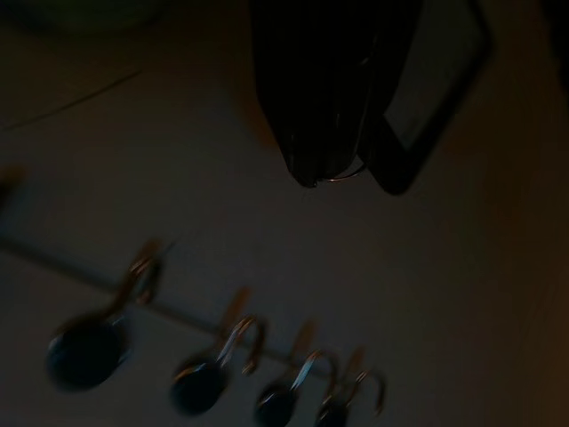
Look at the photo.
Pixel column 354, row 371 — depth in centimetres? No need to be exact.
approx. 18 cm
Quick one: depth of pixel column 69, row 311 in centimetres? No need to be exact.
approx. 10 cm
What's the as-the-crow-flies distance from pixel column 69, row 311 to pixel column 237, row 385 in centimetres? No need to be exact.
approx. 7 cm
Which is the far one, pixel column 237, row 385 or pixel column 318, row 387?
pixel column 318, row 387
